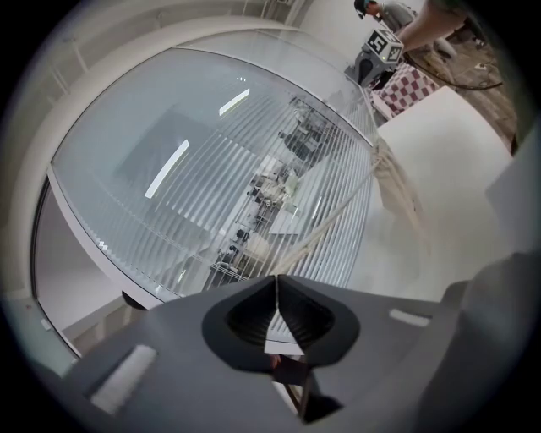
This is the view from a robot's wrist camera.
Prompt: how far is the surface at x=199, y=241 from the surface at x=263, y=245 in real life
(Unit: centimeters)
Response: 18.3 centimetres

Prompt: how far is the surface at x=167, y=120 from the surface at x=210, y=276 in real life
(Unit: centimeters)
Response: 56.3 centimetres

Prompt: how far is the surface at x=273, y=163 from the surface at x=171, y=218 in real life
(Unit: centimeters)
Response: 36.8 centimetres

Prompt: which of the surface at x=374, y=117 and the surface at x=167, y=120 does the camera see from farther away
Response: the surface at x=374, y=117

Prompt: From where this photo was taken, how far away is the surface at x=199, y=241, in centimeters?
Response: 32.3 centimetres

